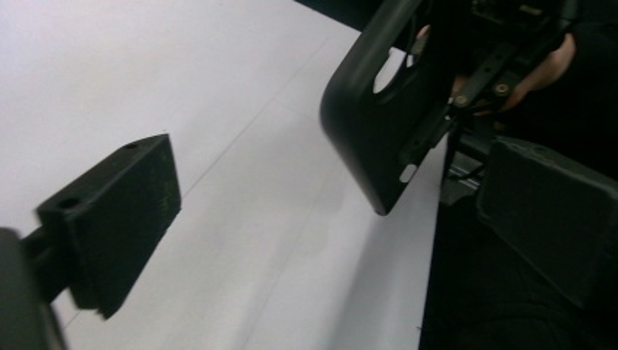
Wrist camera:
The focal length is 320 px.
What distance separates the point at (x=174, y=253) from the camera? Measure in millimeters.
213
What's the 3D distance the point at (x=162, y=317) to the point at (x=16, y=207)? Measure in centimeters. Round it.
12
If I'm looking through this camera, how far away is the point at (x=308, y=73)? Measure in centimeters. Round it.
39
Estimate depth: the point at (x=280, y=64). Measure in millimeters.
385
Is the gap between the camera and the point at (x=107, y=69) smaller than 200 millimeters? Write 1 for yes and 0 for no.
0
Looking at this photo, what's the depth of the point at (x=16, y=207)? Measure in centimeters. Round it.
20
